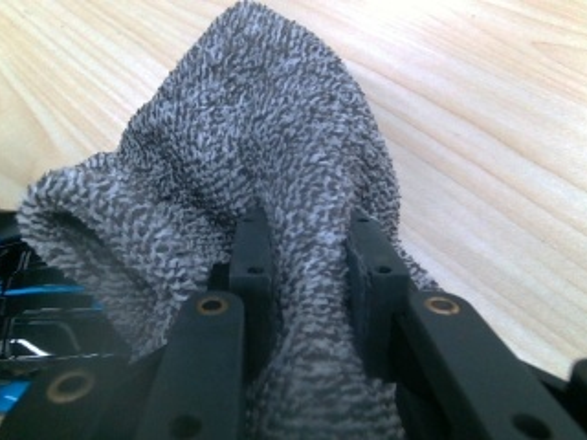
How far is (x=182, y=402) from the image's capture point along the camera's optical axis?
0.154ft

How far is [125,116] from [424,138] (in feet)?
0.416

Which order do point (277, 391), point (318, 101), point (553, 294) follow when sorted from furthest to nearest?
point (553, 294) > point (318, 101) > point (277, 391)

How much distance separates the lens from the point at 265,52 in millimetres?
97

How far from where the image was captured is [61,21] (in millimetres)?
203

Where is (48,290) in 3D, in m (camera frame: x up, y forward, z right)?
(-0.017, 0.094, -0.060)

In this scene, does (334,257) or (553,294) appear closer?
(334,257)

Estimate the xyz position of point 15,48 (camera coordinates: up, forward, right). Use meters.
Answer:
(0.090, 0.198, -0.146)

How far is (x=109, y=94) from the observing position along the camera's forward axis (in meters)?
0.179

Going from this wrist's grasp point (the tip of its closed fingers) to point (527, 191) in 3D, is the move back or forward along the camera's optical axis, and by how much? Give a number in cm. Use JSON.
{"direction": "forward", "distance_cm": 3.2}

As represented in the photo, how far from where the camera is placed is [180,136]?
0.306 ft

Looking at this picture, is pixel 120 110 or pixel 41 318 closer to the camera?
pixel 41 318

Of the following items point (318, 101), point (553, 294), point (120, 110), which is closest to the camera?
point (318, 101)

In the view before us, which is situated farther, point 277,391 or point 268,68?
point 268,68

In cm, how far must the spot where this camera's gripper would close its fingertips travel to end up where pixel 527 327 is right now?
7.6

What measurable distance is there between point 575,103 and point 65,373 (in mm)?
185

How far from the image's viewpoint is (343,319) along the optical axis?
73 millimetres

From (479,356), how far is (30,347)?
0.325 ft

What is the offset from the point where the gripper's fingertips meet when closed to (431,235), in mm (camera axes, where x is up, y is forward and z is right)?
(1, 28, 46)

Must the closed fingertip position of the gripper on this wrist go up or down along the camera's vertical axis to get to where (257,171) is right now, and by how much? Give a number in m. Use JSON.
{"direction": "up", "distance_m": 0.017}

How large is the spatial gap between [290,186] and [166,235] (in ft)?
0.095

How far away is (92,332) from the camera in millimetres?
91

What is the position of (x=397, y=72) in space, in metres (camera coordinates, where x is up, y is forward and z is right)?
(0.062, 0.170, 0.043)

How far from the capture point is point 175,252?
0.083 m

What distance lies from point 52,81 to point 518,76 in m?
0.209

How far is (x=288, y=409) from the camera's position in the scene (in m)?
0.066
